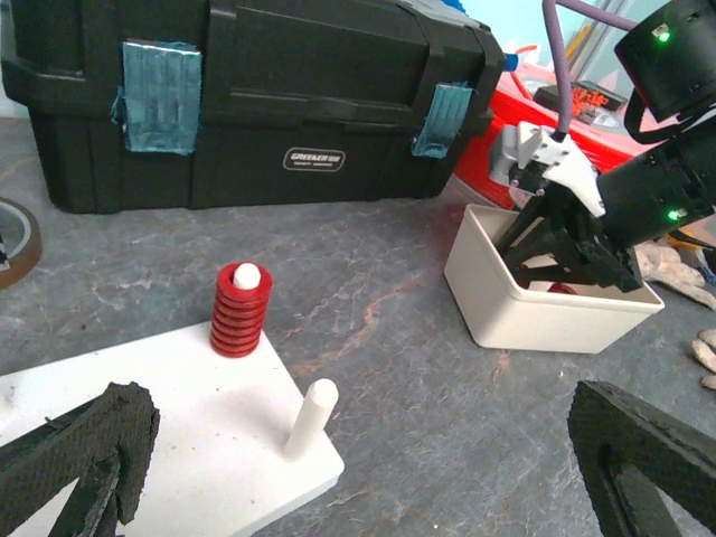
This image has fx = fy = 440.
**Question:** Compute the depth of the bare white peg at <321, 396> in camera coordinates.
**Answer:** ~20 cm

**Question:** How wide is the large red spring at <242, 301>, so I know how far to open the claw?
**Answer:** ~3 cm

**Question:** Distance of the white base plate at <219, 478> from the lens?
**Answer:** ~21 cm

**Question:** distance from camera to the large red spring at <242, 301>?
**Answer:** ~24 cm

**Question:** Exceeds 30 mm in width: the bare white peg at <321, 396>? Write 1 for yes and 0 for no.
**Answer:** 0

